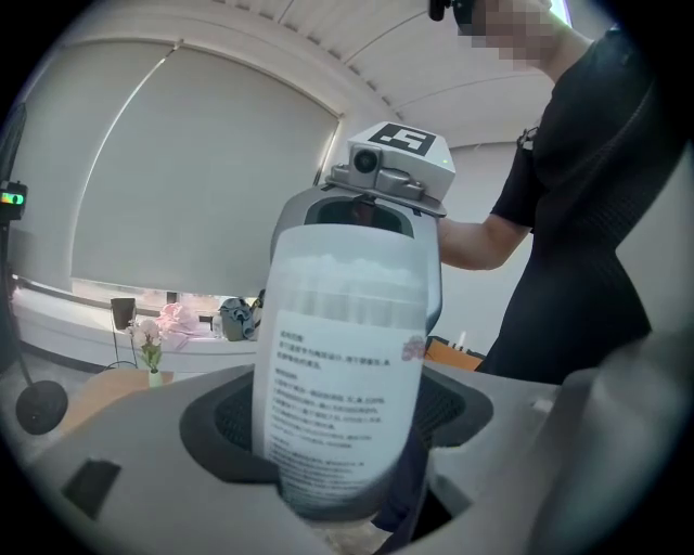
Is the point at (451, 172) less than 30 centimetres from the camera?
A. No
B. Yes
B
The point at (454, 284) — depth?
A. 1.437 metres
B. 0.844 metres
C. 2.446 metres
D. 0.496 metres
A
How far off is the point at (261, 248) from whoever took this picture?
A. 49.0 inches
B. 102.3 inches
A
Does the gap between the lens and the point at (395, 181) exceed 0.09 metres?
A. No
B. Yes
B
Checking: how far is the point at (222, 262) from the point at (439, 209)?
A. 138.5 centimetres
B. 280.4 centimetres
A
